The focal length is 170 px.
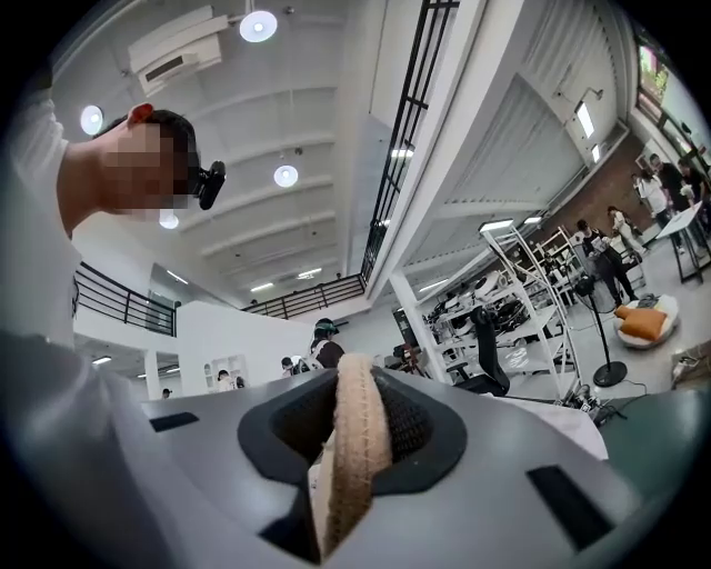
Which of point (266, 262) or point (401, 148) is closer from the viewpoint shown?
point (401, 148)

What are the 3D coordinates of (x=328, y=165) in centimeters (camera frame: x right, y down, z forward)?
(-87.1, -370.8, 445.7)

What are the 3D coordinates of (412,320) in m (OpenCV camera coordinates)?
(1.065, 0.662, 3.065)

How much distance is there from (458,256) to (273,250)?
6842 mm

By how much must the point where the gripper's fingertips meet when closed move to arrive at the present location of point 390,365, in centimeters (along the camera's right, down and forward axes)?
(82.8, 187.5, 371.0)

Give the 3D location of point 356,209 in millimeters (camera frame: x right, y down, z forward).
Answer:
(-19, -2320, 4827)

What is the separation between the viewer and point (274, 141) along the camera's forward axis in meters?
3.225

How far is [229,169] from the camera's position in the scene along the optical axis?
333.0cm

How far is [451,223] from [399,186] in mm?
1233

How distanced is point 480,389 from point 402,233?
7.204 feet

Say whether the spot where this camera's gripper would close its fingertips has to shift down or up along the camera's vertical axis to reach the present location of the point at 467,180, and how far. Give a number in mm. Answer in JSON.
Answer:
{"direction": "up", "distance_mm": 1519}

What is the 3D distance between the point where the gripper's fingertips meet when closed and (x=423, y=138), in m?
2.040

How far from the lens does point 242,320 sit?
3509 millimetres

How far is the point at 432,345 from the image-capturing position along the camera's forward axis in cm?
279.6

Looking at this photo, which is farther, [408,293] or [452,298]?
[408,293]

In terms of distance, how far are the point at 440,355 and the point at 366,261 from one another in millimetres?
3396

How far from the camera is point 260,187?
424.2 cm

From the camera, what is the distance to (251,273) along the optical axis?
7294mm

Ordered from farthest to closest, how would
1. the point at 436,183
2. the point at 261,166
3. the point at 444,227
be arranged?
the point at 261,166
the point at 444,227
the point at 436,183

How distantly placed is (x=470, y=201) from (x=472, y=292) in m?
1.668

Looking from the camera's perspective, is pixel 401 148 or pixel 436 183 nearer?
pixel 436 183

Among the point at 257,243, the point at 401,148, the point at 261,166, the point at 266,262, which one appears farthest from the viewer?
the point at 266,262

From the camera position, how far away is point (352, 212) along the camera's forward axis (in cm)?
490.5

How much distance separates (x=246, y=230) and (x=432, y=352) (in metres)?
6.716

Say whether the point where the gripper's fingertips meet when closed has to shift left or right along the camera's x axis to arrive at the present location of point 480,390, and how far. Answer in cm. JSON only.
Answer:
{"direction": "right", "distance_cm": 99.3}

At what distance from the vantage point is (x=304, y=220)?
591.5 centimetres

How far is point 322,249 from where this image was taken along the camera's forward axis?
25.525 ft
